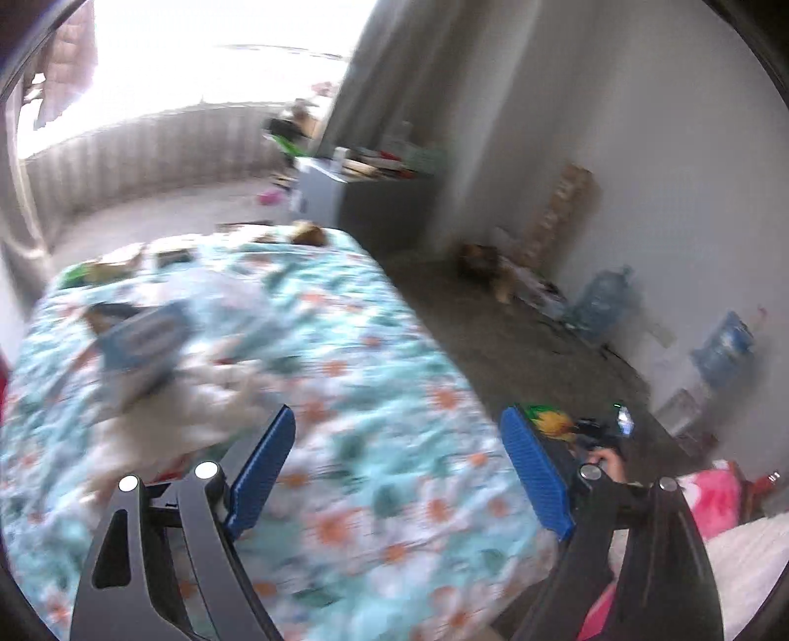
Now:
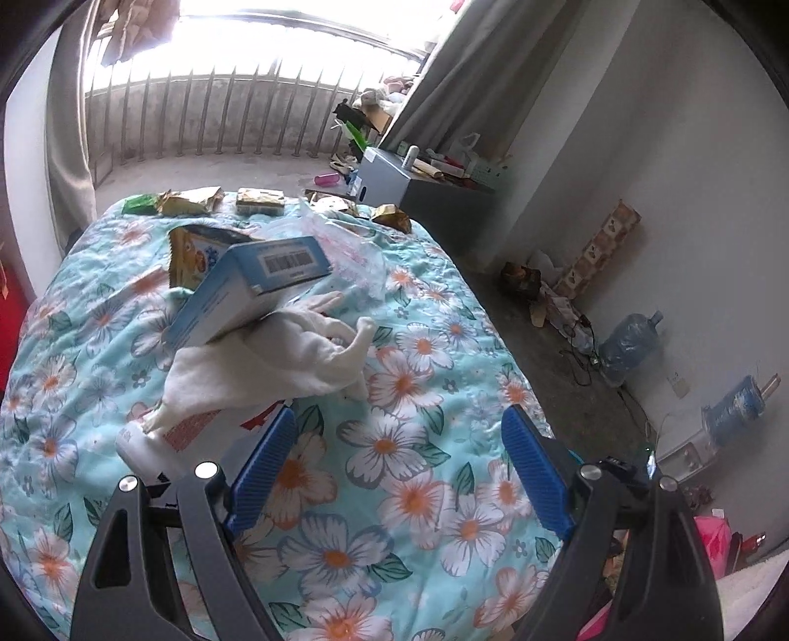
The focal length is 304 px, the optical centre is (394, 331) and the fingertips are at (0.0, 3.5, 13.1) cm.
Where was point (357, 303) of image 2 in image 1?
[264, 337]
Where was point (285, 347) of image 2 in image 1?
[179, 406]
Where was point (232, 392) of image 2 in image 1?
[140, 455]
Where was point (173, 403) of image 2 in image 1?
[98, 471]
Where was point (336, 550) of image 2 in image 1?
[260, 581]
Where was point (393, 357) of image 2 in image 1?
[301, 386]
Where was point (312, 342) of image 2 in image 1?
[199, 397]
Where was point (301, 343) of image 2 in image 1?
[190, 400]
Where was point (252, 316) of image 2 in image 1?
[152, 381]
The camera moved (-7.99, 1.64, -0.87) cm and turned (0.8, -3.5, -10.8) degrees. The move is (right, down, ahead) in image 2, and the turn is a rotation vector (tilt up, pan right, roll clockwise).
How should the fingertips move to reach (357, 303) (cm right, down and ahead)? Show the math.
Same point in image 1: (264, 337)
Lens distortion: too large to triangulate
Depth by eye ~ 32.6 cm
Right of the camera = (x - centre x) * depth / focal length = (357 - 394) * 32.6 / 304 = -4.0 cm
Down from the camera = (y - centre y) * depth / focal length = (303 - 331) * 32.6 / 304 = -3.0 cm
From the fingertips = (right, down, depth) - fingertips = (-4.0, -3.0, 32.6) - (0.0, 3.5, 13.1) = (-4.0, -6.5, 19.5) cm
Is that point where the fingertips would close? no
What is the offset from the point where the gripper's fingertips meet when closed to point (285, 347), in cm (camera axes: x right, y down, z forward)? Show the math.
Same point in image 1: (179, 406)
Lens distortion: too large to triangulate
Depth by eye ~ 19.3 cm
Right of the camera ~ -7.3 cm
Down from the camera ~ 1.1 cm
From the fingertips = (right, down, depth) - fingertips = (-7.3, 1.1, 19.3) - (0.0, 3.5, 13.1) = (-7.3, -2.4, 6.2) cm
Is that point where the fingertips would close? no
